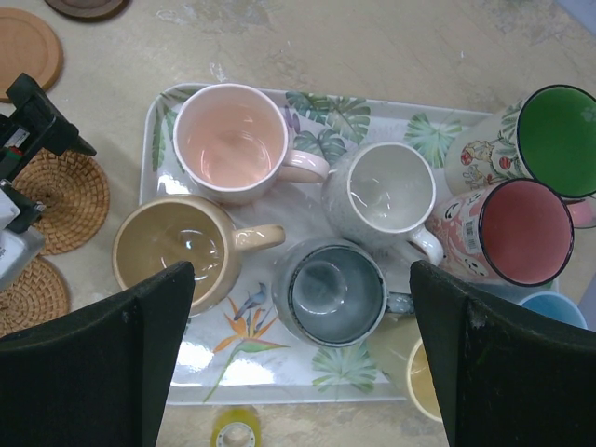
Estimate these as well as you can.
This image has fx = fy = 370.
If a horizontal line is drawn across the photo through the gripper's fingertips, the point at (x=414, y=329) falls below it.
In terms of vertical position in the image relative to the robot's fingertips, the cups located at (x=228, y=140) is further up.
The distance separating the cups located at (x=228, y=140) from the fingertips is 241 mm.
